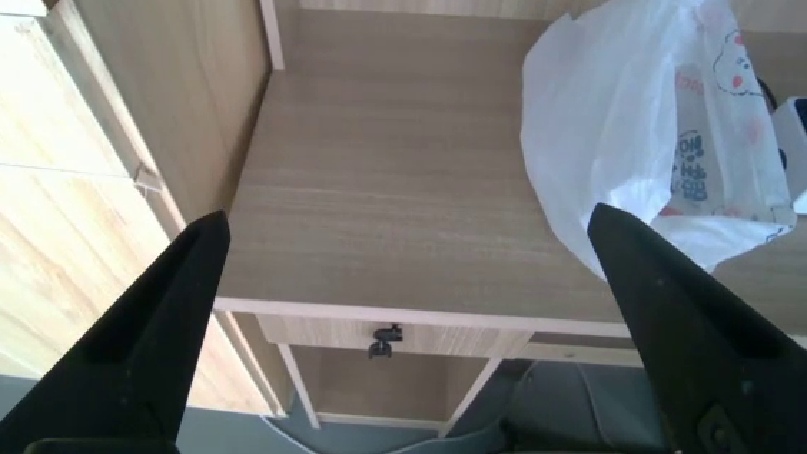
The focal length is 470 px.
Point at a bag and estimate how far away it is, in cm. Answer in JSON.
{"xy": [650, 106], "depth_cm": 37.5}
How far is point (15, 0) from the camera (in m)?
0.245
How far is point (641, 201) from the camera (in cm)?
35.2
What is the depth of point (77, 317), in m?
0.620
